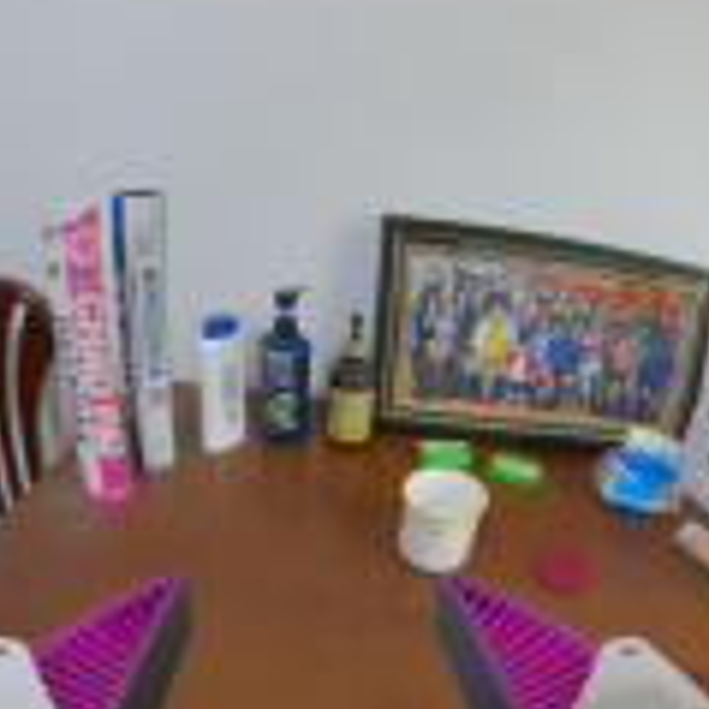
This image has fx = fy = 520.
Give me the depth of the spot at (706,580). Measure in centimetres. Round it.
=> 53
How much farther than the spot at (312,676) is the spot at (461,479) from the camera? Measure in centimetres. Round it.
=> 18
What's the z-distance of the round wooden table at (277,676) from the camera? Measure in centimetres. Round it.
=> 42
